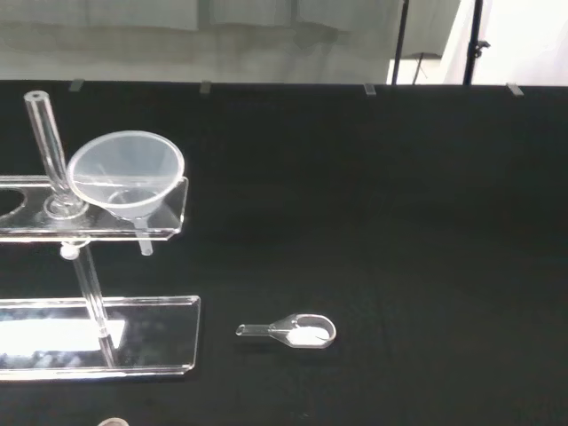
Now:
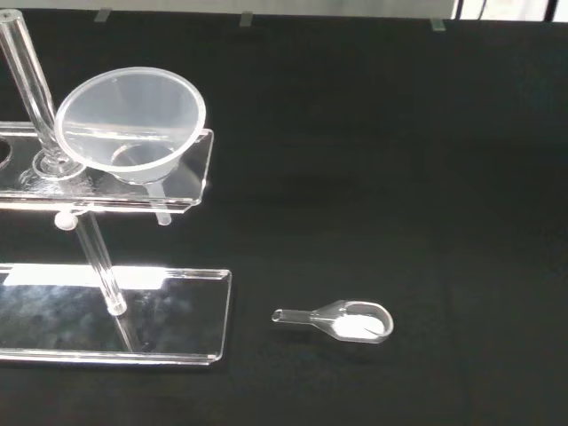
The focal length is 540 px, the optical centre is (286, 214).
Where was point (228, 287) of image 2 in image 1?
[198, 310]
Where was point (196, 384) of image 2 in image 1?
[174, 390]
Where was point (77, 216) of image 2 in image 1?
[79, 248]
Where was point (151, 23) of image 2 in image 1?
[121, 91]
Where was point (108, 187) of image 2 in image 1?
[105, 223]
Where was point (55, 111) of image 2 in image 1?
[66, 165]
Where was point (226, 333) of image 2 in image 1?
[198, 347]
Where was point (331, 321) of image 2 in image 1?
[286, 332]
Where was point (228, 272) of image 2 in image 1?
[197, 297]
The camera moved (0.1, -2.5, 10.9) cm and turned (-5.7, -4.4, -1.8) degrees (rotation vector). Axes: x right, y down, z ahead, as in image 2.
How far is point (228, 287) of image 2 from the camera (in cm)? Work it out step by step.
Match in image 1: (198, 310)
Lens distortion: small
With the camera's turn undone = (198, 310) rotated by (5.7, 4.4, 1.8) degrees = (239, 253)
Parallax in y = 253 - 287 = -34 px
Pixels from centre = 253 - 214 = 39 px
Depth = (focal length · move down - pixels from centre · move ahead) / parallax = (540 · (-2.5) - 39 · 10.9) / (-34) = (-1350 - 425.1) / (-34) = -1775.1 / (-34) = 52.2 cm
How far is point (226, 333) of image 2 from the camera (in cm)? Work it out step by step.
Match in image 1: (198, 347)
Lens distortion: small
With the camera's turn undone = (198, 347) rotated by (5.7, 4.4, 1.8) degrees = (238, 288)
Parallax in y = 288 - 333 = -45 px
Pixels from centre = 288 - 214 = 74 px
Depth = (focal length · move down - pixels from centre · move ahead) / parallax = (540 · (-2.5) - 74 · 10.9) / (-45) = (-1350 - 806.6) / (-45) = -2156.6 / (-45) = 47.9 cm
